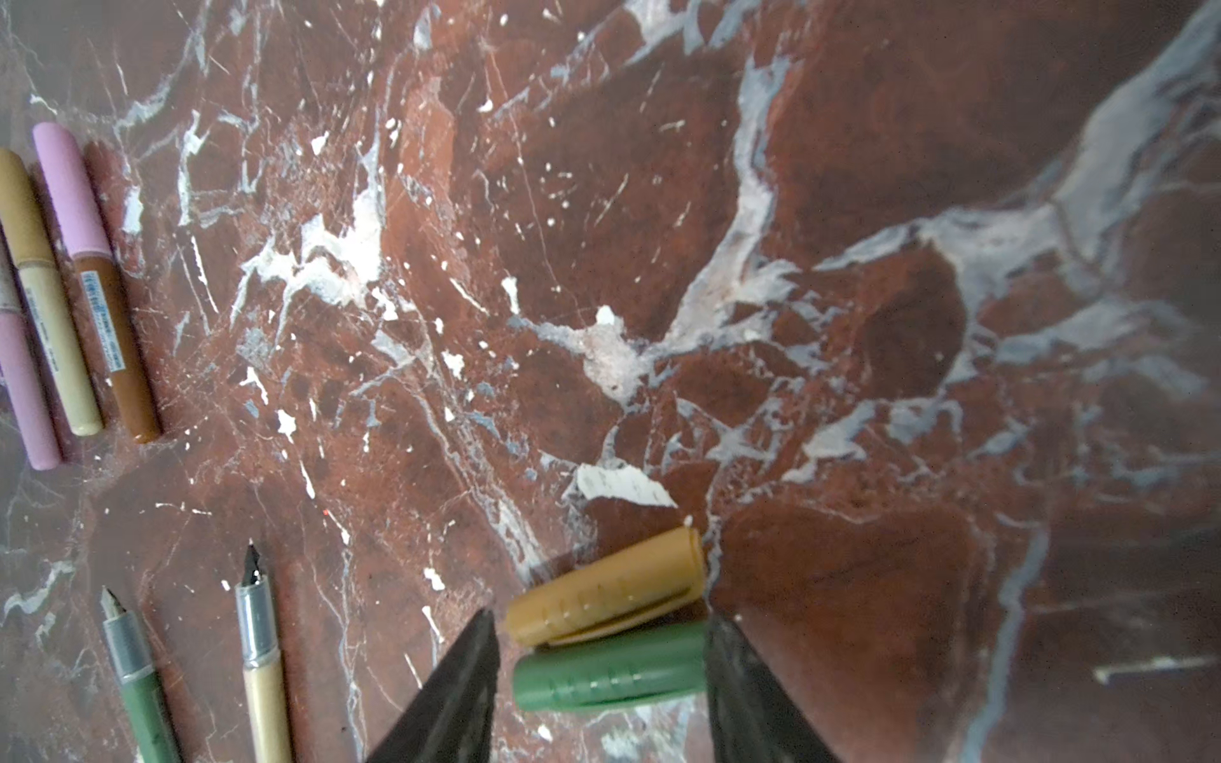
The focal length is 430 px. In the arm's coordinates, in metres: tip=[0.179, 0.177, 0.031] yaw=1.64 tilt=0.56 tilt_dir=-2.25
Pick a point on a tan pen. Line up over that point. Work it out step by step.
Tan pen: at (256, 610)
Where the gripper would land: (610, 600)
Gap right in the image ≈ -0.147 m
Gap up in the image ≈ -0.039 m
Image right, in the arm's axes = (cos(yaw), sin(yaw)) = (cos(1.64), sin(1.64)) = (-0.069, 0.998)
Image up, in the arm's axes = (-sin(yaw), cos(yaw)) = (-0.998, -0.069)
Move = gap right × image right + gap up × image up = -0.147 × (-0.069, 0.998) + (-0.039) × (-0.998, -0.069) = (0.049, -0.144) m
New position = tip + move = (0.179, 0.177) + (0.049, -0.144) = (0.228, 0.033) m
Distance to move = √(0.049² + (-0.144)²) = 0.152 m
Lined up before moving (within 0.02 m)? 0.152 ≥ 0.02, so no
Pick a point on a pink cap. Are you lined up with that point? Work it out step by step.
Pink cap: at (91, 231)
Where the gripper would land: (610, 600)
Gap right in the image ≈ -0.247 m
Gap up in the image ≈ 0.104 m
Image right, in the arm's axes = (cos(yaw), sin(yaw)) = (cos(1.64), sin(1.64)) = (-0.069, 0.998)
Image up, in the arm's axes = (-sin(yaw), cos(yaw)) = (-0.998, -0.069)
Move = gap right × image right + gap up × image up = -0.247 × (-0.069, 0.998) + 0.104 × (-0.998, -0.069) = (-0.087, -0.254) m
New position = tip + move = (0.179, 0.177) + (-0.087, -0.254) = (0.092, -0.077) m
Distance to move = √((-0.087)² + (-0.254)²) = 0.268 m
Lined up (within 0.02 m)? 0.268 ≥ 0.02, so no
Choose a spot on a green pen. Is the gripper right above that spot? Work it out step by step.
Green pen: at (641, 666)
Where the gripper would land: (610, 600)
Gap right in the image ≈ 0.008 m
Gap up in the image ≈ -0.015 m
Image right, in the arm's axes = (cos(yaw), sin(yaw)) = (cos(1.64), sin(1.64)) = (-0.069, 0.998)
Image up, in the arm's axes = (-sin(yaw), cos(yaw)) = (-0.998, -0.069)
Move = gap right × image right + gap up × image up = 0.008 × (-0.069, 0.998) + (-0.015) × (-0.998, -0.069) = (0.014, 0.009) m
New position = tip + move = (0.179, 0.177) + (0.014, 0.009) = (0.193, 0.186) m
Distance to move = √(0.014² + 0.009²) = 0.017 m
Lined up (within 0.02 m)? 0.017 < 0.02, so yes
